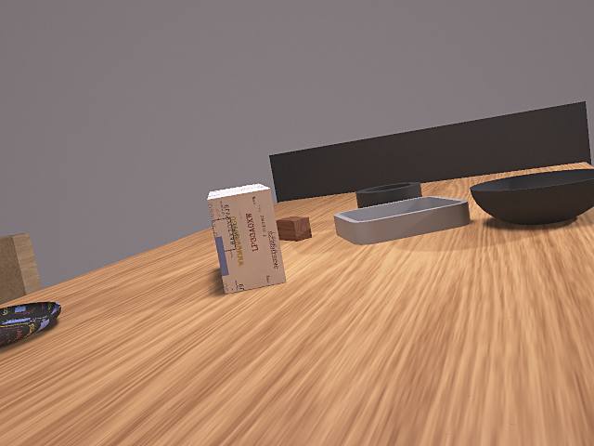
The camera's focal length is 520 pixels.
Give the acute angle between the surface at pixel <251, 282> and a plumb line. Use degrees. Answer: 0°
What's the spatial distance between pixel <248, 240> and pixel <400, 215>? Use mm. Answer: 232mm
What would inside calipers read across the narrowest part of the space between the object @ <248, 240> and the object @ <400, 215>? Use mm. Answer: 109mm
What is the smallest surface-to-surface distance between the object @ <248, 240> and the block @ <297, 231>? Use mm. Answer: 109mm
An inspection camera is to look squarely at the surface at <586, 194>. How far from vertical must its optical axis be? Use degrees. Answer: 65°
